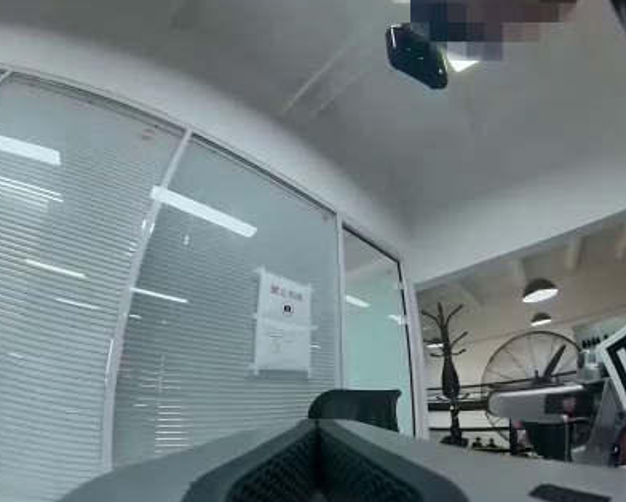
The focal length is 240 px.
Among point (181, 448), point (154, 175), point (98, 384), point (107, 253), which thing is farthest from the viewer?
point (154, 175)

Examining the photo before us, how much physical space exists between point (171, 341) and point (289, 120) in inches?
70.13

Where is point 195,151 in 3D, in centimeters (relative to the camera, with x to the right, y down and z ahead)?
(-59.3, -52.9, 117.1)

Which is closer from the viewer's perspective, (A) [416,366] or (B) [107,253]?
(B) [107,253]

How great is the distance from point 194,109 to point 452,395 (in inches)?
95.12

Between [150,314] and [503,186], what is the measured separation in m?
2.85

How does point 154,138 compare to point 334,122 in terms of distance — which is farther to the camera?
point 334,122

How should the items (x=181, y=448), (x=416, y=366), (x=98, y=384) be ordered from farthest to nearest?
(x=416, y=366) → (x=181, y=448) → (x=98, y=384)

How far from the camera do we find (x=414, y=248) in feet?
7.93

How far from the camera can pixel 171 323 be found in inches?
30.54

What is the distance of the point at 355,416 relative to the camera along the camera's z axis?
0.58 meters

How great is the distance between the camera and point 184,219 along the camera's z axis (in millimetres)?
981

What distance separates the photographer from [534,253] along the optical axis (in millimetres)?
1667

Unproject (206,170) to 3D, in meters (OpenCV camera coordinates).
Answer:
(-0.528, -0.419, 1.171)

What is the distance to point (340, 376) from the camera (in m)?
1.19

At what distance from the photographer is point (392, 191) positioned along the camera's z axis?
2.74 m

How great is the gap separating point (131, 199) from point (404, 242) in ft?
7.60

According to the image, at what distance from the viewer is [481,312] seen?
4363mm

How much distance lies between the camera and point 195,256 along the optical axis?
0.95 meters

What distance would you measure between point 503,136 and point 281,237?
8.615ft

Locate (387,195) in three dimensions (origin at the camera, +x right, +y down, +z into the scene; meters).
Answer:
(0.793, -0.612, 2.576)

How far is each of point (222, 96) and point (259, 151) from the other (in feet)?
1.58

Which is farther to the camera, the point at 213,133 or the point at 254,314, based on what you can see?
the point at 213,133
